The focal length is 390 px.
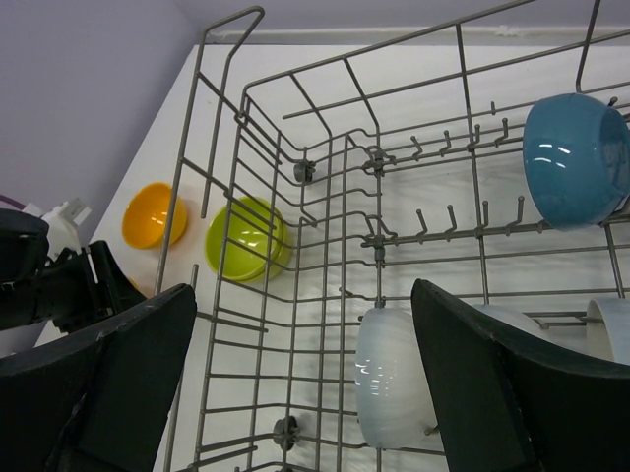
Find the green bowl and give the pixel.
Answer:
(246,239)

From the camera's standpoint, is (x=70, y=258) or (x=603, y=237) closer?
(x=603, y=237)

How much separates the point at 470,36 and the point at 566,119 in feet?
0.999

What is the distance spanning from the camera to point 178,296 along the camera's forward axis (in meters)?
0.129

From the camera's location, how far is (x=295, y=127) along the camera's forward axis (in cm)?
60.3

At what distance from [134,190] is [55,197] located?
13.3 centimetres

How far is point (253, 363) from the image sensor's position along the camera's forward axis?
494 mm

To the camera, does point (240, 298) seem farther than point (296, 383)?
Yes

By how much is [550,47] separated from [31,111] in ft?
2.520

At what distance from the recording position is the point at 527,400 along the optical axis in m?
0.068

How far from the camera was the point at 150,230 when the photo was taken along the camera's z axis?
628mm

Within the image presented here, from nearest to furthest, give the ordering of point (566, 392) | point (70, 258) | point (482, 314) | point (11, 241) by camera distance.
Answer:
1. point (566, 392)
2. point (482, 314)
3. point (11, 241)
4. point (70, 258)

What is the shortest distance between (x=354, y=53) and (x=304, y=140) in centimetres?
22.2

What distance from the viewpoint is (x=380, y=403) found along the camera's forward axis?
0.287 metres

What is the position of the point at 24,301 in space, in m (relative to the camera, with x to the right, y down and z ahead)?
(-0.287, 0.061, 0.377)

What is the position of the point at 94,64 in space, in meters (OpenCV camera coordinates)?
(-0.396, -0.310, 0.683)

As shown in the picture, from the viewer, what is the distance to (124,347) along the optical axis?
0.093 m

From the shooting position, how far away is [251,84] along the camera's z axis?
428 millimetres

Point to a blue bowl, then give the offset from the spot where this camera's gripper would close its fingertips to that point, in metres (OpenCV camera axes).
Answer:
[576,157], offset (0.197, -0.079, 0.134)
